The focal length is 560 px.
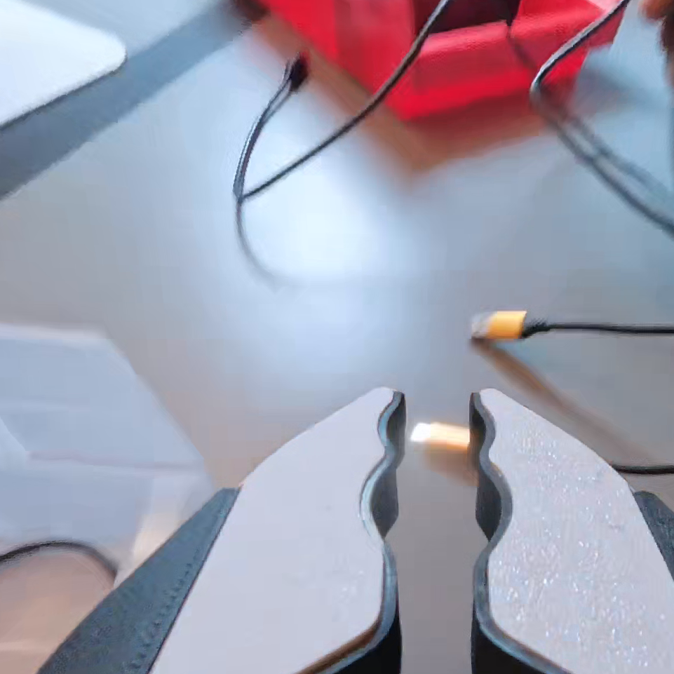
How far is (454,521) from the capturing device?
226 millimetres

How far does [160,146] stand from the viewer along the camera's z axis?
41.5 centimetres

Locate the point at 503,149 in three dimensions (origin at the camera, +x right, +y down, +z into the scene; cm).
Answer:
(12.5, -13.0, 42.2)

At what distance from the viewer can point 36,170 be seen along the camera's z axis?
39.4cm

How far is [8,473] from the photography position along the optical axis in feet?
0.661

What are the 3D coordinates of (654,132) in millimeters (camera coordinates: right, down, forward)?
(254, -158, 444)

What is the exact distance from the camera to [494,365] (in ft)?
0.935

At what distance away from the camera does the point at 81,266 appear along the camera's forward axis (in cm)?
33.7

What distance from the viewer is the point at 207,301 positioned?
31.8cm

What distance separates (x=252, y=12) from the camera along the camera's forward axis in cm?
55.6

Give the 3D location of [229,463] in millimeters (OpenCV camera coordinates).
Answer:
(-44, 57, 250)

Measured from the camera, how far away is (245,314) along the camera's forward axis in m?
0.312
